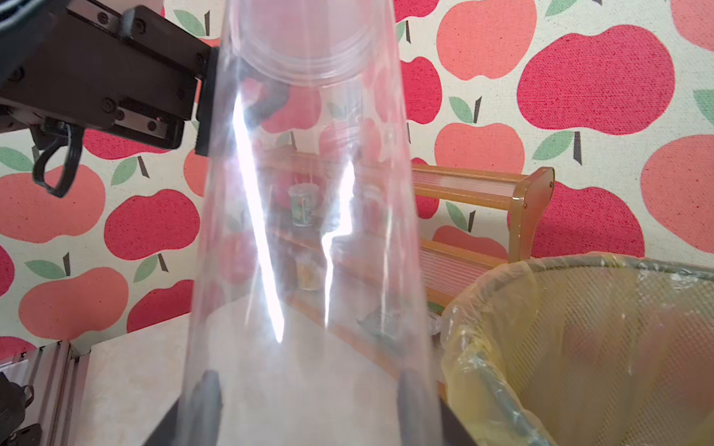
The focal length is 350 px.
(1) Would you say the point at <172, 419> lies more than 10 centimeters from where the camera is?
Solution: No
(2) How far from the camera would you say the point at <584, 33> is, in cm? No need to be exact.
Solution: About 53 centimeters
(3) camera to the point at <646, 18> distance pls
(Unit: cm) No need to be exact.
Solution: About 48 centimeters
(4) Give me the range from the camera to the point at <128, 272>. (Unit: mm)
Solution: About 697 millimeters
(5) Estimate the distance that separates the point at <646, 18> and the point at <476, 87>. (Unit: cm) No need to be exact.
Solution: About 24 centimeters
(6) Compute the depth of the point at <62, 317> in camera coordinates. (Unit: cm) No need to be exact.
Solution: About 64 centimeters
